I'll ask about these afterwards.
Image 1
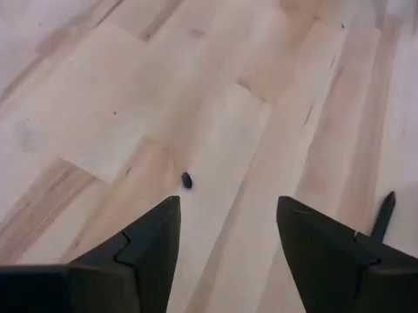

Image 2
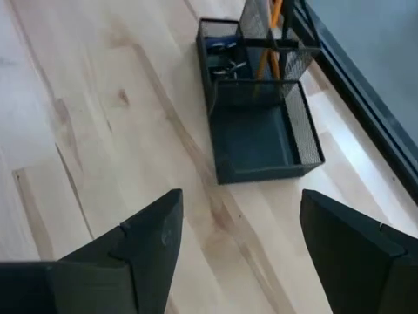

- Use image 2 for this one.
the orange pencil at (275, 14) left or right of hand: right
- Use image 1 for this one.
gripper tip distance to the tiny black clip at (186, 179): 114 mm
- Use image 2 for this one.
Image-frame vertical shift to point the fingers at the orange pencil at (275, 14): up
